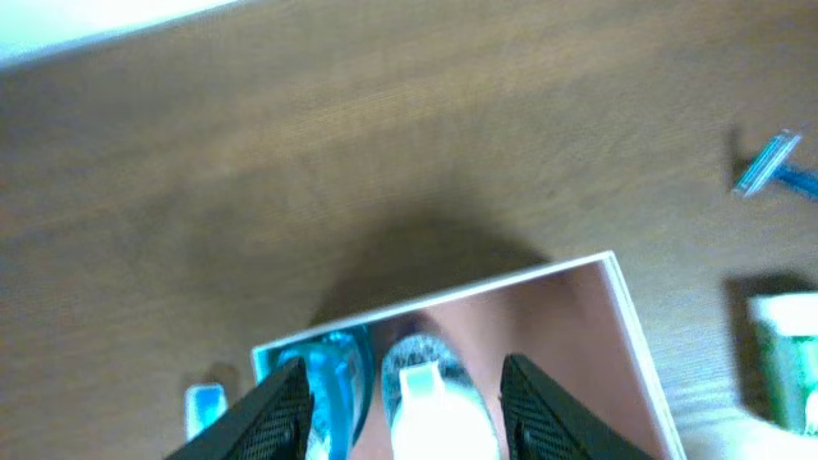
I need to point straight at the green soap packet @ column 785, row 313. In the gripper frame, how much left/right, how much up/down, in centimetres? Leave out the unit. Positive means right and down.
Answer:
(24.1, 9.2)
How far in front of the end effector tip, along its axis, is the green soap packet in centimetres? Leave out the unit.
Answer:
14.3
